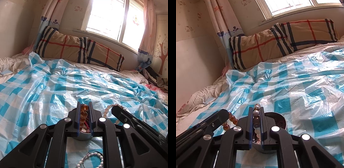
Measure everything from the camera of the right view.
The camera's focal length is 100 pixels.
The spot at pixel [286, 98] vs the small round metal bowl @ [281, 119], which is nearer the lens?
The small round metal bowl @ [281, 119].
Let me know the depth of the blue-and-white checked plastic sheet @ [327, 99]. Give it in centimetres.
~21.8 cm.
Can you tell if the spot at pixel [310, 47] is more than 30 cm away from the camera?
Yep.
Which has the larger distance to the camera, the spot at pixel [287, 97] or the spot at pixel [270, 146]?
The spot at pixel [287, 97].
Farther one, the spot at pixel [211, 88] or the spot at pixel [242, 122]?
The spot at pixel [211, 88].
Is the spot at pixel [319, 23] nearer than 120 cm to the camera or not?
Yep.
